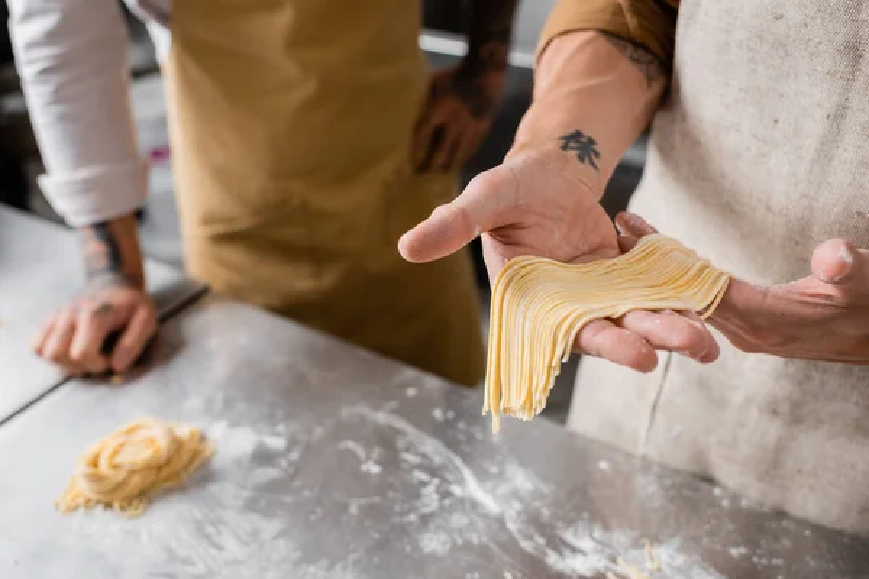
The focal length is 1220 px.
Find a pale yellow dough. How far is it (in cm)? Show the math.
Location: (572, 304)
Opposite edges: (488, 359), (694, 255)
Size in the image = sqrt((694 - 488)^2 + (359 - 255)^2) = 231 px
Physical size: about 13.5 cm
Distance from the camera = focal length * physical size / size in the image = 1220 * 13.5 / 231 = 71.3 cm
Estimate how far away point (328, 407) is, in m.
0.918
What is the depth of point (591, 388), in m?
0.948
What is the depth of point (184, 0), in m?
1.035
